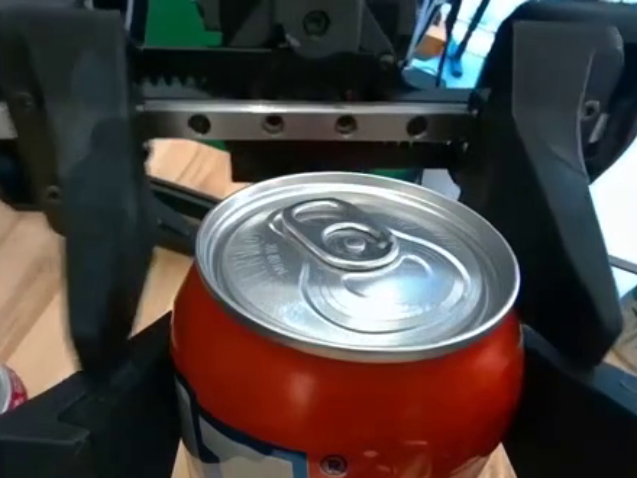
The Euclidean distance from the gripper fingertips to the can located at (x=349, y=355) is 5 centimeters.
